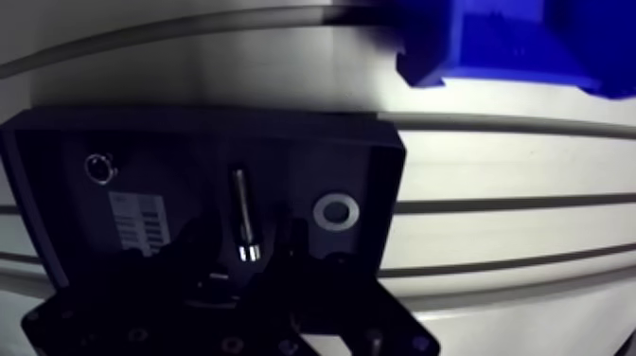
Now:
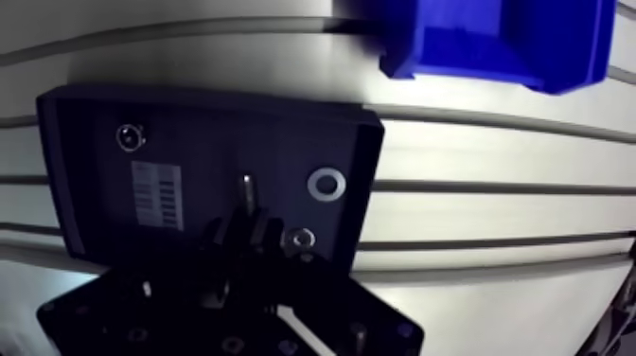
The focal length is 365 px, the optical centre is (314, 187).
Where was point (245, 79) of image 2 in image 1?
[229, 89]
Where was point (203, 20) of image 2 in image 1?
[173, 19]
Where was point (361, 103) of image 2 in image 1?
[374, 112]
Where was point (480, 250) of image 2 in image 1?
[515, 270]
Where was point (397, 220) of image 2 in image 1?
[422, 244]
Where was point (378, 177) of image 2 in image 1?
[400, 199]
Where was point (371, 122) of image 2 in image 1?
[389, 143]
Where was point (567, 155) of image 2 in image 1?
[615, 162]
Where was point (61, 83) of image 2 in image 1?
[25, 107]
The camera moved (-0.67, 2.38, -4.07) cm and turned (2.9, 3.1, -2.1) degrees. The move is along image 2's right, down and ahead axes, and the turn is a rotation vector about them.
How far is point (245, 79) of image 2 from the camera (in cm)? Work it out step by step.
Same point in image 1: (229, 89)
Lens distortion: small
Without the rotation = (229, 89) rotated by (-2.9, -3.1, 2.1) degrees = (212, 104)
Shift in x = 212 - 245 = -33 px
Pixels from centre = 212 - 314 = -102 px
Depth = (focal length · move right - pixels from centre · move ahead) / shift = (365 · (-0.67) - (-102) · (-4.07)) / (-33) = (-244.55 - 415.14) / (-33) = -659.69 / (-33) = 20.0 cm
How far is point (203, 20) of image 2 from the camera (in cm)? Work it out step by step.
Same point in image 1: (173, 19)
Lens distortion: too large to triangulate
Estimated depth ≈ 18.9 cm
